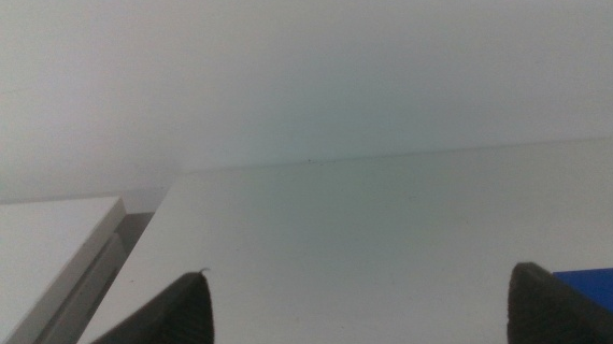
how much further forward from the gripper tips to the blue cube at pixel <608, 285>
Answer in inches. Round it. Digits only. 6
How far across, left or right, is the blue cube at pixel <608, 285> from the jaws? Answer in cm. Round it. 16 right
